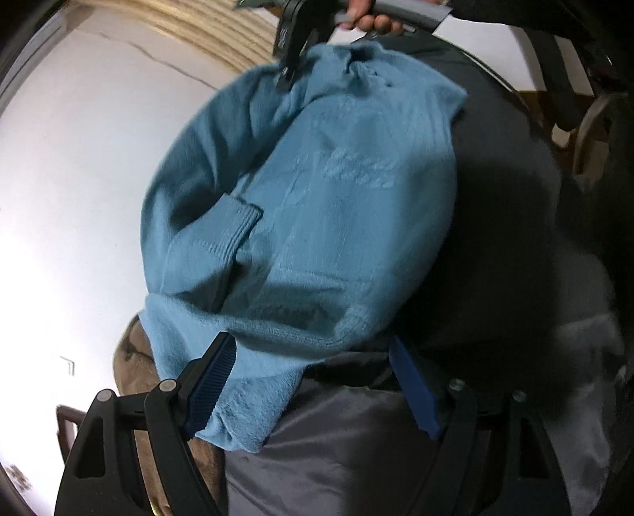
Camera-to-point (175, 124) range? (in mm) 869 millimeters
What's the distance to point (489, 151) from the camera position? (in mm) 122 millimeters
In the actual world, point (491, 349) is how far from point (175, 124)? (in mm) 1293 millimeters
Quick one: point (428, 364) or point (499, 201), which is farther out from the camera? point (499, 201)
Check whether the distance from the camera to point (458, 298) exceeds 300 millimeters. no
